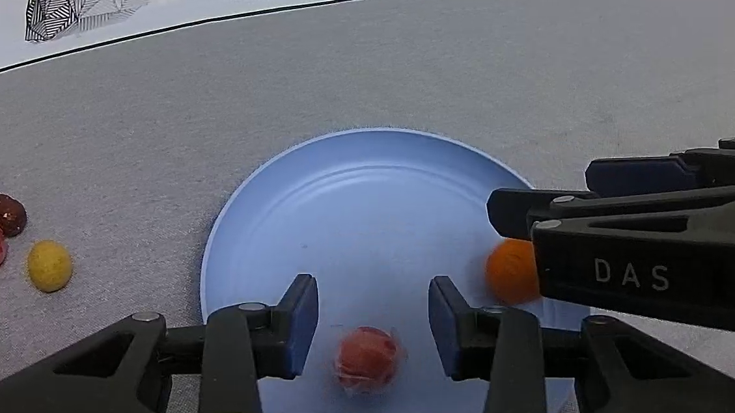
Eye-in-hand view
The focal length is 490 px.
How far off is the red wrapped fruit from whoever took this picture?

approx. 7.8 in

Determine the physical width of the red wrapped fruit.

approx. 1.1 in

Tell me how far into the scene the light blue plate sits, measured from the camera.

approx. 11.2 in

